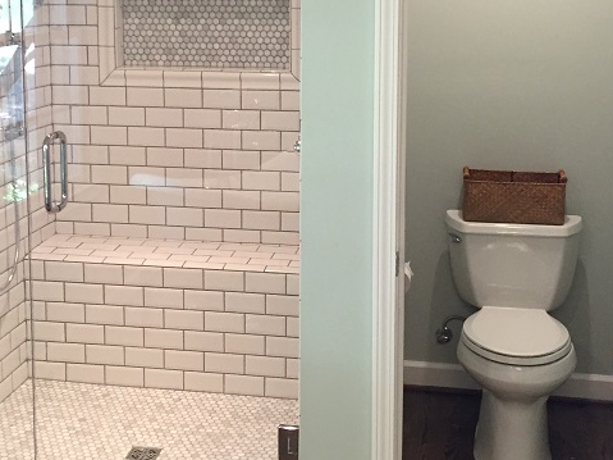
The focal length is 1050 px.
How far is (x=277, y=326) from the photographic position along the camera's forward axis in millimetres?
3814

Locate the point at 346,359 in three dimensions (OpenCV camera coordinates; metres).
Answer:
(0.10, 0.33, 2.71)

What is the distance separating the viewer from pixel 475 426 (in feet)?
12.9

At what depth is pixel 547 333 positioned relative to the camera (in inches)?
140

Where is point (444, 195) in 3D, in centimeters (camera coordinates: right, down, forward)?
(53, -13, 402)

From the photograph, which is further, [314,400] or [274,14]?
[274,14]

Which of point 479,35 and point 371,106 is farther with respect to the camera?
point 479,35

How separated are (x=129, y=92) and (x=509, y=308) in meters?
1.63

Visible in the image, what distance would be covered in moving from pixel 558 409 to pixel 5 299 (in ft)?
6.83

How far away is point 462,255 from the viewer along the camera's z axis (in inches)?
153

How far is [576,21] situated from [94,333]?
2105 millimetres

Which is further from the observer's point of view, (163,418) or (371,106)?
(163,418)

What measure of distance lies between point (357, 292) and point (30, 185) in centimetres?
152

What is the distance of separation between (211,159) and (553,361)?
4.77 feet

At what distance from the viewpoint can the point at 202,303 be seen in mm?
3843

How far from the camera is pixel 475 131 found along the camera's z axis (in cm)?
395

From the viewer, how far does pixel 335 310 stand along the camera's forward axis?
8.82 ft

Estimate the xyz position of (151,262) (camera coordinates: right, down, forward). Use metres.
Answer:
(-0.57, 0.12, 3.87)

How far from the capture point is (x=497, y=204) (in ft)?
12.6

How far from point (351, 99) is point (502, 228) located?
1435mm

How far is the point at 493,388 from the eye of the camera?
3441 mm
